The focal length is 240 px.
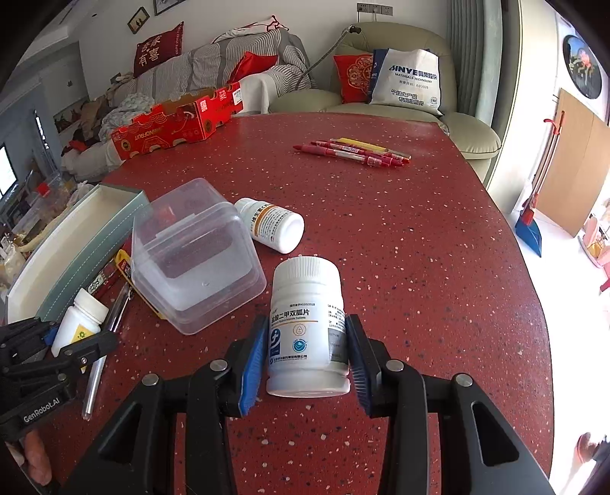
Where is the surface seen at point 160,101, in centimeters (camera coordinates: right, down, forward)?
(-124.9, -135.6, 136.3)

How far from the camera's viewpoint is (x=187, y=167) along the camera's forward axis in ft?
1.072

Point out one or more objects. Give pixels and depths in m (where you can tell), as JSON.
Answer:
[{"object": "red carton", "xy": [175, 122], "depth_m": 0.370}, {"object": "clear plastic box", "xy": [195, 255]}]

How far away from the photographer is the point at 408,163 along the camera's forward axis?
0.937 ft

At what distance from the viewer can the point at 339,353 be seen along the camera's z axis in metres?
0.097

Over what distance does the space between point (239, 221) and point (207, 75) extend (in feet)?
6.202

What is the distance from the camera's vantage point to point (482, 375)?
10.9 centimetres

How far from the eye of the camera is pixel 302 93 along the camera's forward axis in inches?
34.24

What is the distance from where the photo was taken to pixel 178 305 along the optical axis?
0.123 m

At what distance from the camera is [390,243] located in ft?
0.625

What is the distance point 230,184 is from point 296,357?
242 millimetres

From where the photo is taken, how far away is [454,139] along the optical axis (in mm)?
642

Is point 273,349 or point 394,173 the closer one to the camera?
point 273,349

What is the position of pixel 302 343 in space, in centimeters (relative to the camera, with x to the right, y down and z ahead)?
(-0.2, 3.5, 9.6)

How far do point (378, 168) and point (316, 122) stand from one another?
227 millimetres

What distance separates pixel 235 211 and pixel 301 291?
0.054 metres

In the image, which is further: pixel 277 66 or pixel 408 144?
pixel 277 66

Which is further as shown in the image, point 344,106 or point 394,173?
point 344,106
